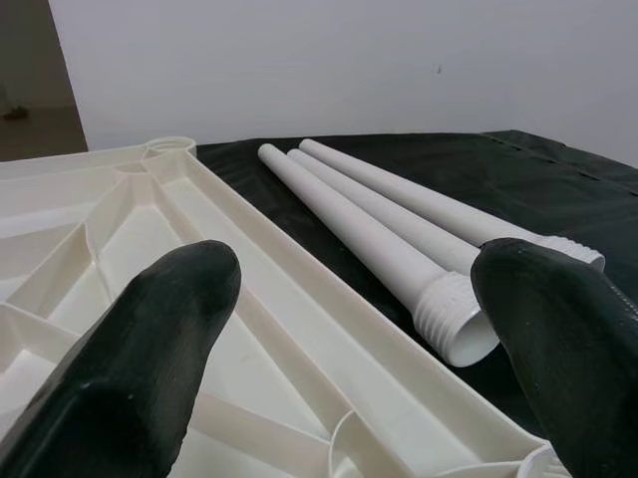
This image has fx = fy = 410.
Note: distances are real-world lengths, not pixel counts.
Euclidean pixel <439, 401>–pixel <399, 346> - 3.3 centimetres
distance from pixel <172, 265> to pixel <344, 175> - 40.1 centimetres
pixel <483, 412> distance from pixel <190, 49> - 51.5 centimetres
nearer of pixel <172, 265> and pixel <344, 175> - pixel <172, 265>
